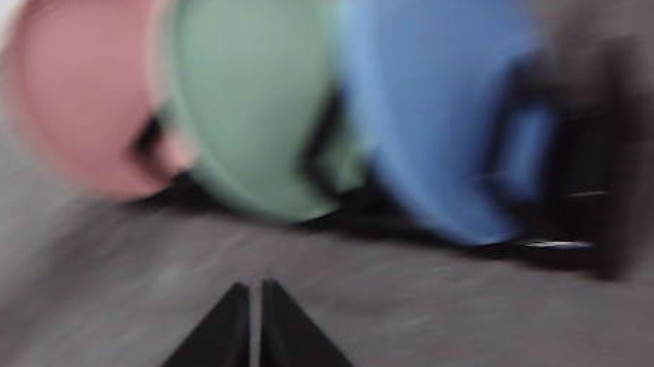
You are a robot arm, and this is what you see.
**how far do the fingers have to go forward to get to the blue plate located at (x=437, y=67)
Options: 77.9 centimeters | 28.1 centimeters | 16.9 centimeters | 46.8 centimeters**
28.1 centimeters

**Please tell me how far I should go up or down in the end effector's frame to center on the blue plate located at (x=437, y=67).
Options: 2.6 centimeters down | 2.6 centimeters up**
2.6 centimeters down

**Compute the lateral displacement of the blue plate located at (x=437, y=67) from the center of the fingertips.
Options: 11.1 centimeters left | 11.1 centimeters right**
11.1 centimeters right

